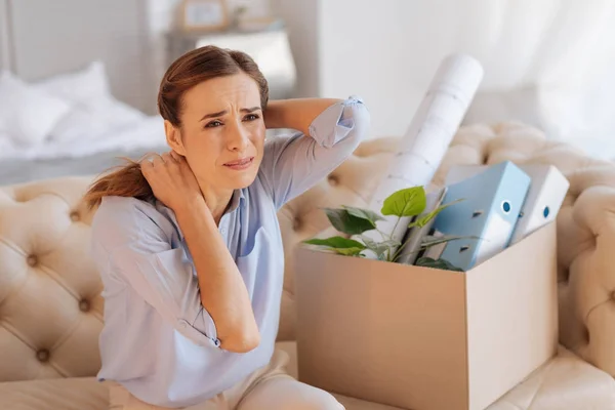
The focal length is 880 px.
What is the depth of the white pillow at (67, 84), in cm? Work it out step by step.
Opposite edges: (35, 86), (103, 63)
True size ~ 37.0 cm
Apparent size = sqrt((103 - 35)**2 + (86 - 63)**2) = 72 px
Distance = focal length * true size / apparent size = 880 * 37.0 / 72 = 452.2 cm
